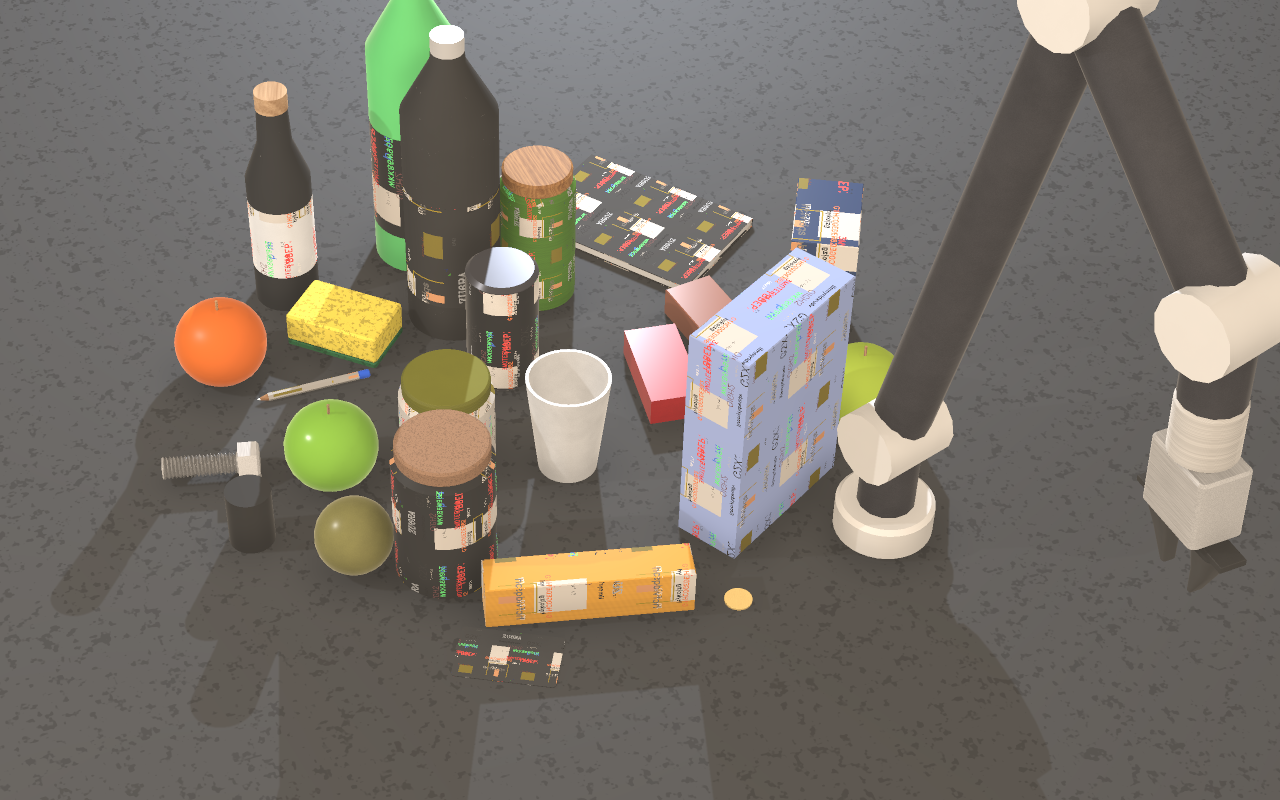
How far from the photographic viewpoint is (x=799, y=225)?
6.892ft

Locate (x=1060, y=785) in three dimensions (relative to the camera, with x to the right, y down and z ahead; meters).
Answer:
(0.328, 0.301, 1.845)

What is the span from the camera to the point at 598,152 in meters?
2.440

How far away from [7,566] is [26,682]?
13.3cm

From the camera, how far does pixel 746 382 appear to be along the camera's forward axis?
1.880 meters

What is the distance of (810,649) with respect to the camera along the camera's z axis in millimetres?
1942

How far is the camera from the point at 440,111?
80.79 inches

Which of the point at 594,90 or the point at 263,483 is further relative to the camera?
the point at 594,90

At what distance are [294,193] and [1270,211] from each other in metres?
0.986

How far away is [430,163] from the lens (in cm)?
207.9

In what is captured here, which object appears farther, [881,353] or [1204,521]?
[881,353]

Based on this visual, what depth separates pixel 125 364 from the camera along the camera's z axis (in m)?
2.176

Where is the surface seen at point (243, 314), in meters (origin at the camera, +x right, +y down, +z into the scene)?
(-0.356, -0.077, 2.124)

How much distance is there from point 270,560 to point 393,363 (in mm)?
268

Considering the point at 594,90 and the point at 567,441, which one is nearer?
the point at 567,441

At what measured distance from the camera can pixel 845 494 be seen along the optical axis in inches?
79.82

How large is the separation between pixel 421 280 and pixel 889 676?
1.914 feet
